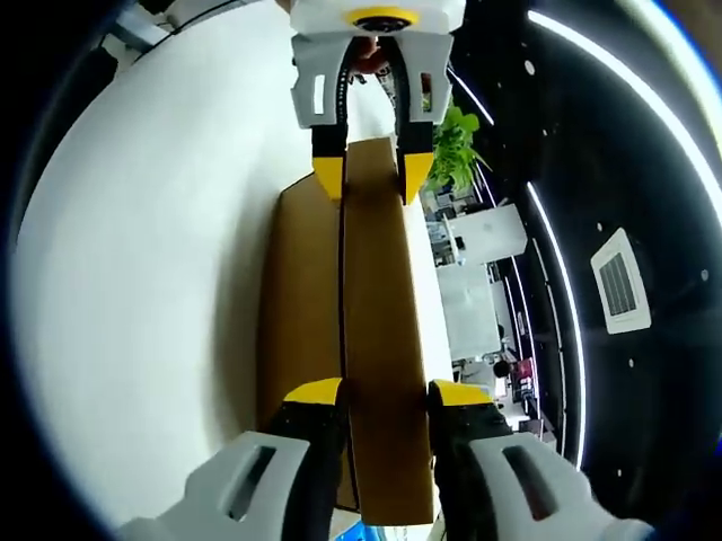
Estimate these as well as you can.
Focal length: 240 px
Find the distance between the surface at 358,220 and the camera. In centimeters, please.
about 15.6 cm
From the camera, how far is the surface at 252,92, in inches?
about 8.7 in
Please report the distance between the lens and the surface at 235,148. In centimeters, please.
about 19.7 cm
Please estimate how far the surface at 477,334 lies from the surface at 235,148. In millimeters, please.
about 1158 mm
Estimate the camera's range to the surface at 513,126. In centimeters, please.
about 310.6 cm
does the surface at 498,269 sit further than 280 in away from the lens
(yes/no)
no
